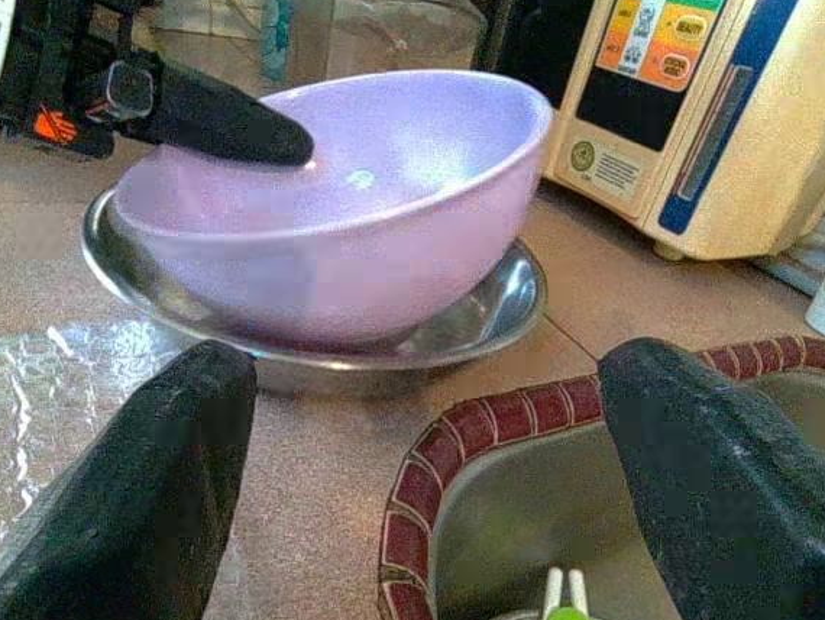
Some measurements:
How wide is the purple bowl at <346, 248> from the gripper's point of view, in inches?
4.6 in

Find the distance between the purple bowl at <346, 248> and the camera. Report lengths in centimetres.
14.3 cm

